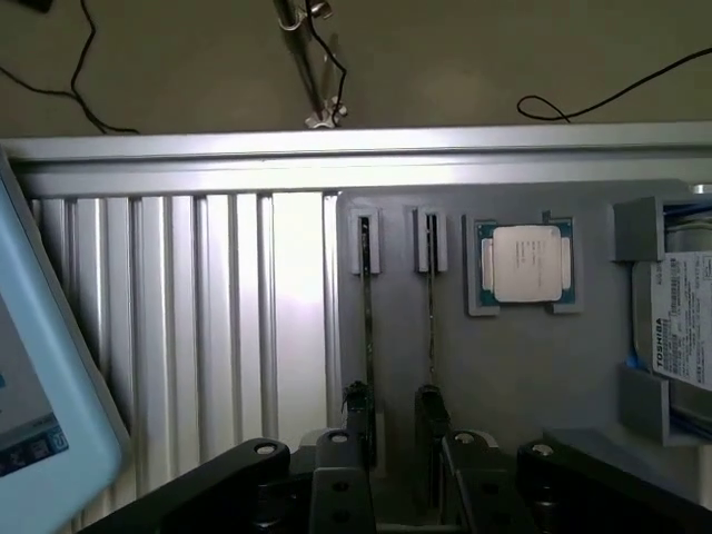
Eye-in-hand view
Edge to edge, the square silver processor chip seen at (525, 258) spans 4.9 centimeters.
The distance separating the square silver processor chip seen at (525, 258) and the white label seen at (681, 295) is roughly 7.2 centimeters.
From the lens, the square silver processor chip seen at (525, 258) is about 23.9 centimeters away.
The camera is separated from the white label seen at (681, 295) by 20.5 centimeters.
